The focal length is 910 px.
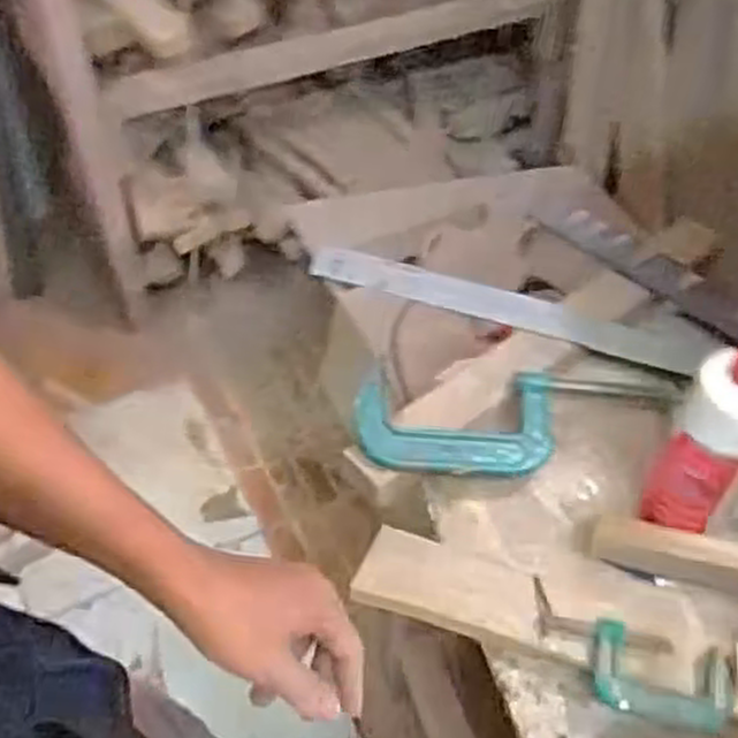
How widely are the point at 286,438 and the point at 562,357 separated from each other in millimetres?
876

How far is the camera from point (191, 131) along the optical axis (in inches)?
59.90

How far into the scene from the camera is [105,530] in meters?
0.469

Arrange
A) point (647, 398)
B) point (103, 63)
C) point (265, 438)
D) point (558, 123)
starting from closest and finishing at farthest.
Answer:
point (647, 398), point (103, 63), point (265, 438), point (558, 123)

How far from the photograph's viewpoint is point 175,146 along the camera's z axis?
151.7 centimetres

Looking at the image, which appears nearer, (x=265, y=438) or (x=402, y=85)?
(x=265, y=438)

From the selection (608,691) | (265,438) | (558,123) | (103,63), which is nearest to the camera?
(608,691)

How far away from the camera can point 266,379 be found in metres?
1.725

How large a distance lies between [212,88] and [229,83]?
0.030 m

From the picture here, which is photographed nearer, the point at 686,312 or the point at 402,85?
the point at 686,312

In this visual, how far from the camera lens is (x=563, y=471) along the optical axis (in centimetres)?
80.3

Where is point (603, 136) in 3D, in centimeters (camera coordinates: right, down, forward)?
(45.7, -45.2, 178.4)

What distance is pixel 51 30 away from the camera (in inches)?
54.06

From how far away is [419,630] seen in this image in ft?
4.222

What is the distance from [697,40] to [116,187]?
105.4cm

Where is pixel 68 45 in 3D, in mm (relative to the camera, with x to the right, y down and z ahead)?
(-452, -486, 1387)

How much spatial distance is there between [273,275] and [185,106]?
0.431 metres

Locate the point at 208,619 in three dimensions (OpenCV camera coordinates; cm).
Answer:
(-8.8, 13.9, 49.9)

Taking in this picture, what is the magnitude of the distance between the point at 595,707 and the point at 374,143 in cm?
137.4

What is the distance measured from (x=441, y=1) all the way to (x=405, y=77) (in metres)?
0.206

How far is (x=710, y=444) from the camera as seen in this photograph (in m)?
0.653

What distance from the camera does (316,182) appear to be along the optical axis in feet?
5.571

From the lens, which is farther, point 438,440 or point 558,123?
point 558,123
